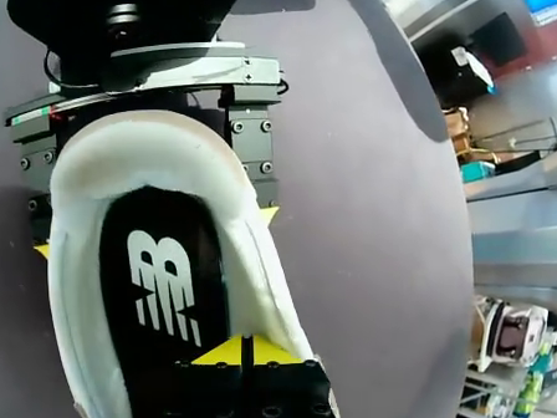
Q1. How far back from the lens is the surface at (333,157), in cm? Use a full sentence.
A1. The z-distance from the camera to the surface at (333,157) is 21.4 centimeters.

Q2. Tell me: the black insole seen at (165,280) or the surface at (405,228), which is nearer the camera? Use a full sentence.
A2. Of the two, the black insole seen at (165,280) and the surface at (405,228), the one nearest the camera is the black insole seen at (165,280).

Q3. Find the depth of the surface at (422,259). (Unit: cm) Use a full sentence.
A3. Seen from the camera, the surface at (422,259) lies at a depth of 24.7 centimeters.

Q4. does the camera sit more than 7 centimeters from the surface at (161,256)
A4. yes

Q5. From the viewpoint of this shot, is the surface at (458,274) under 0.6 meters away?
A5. yes

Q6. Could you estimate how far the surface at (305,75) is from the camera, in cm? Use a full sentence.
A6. The distance between the lens and the surface at (305,75) is 21.8 centimeters.

